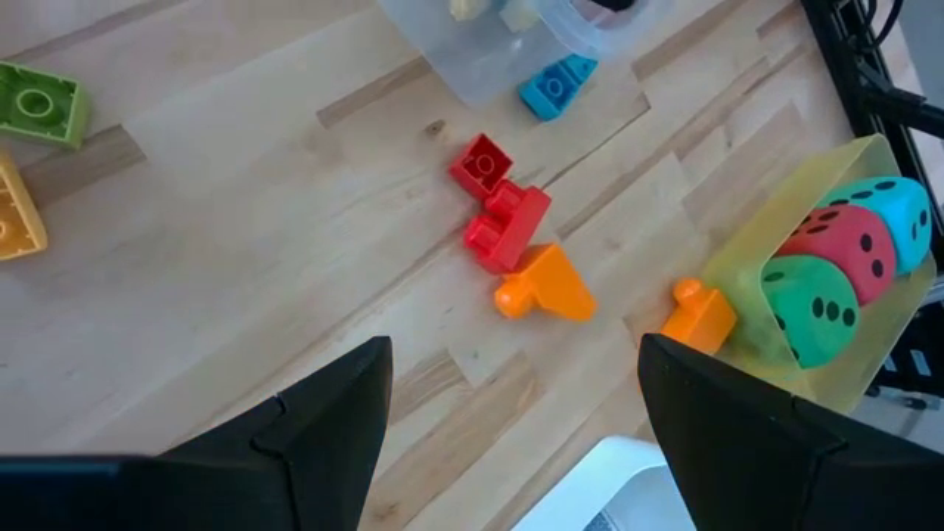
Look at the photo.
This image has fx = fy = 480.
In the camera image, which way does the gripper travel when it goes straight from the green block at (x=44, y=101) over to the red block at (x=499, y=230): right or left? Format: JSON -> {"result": "right"}
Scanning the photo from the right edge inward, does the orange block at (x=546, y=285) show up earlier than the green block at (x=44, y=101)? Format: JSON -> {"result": "yes"}
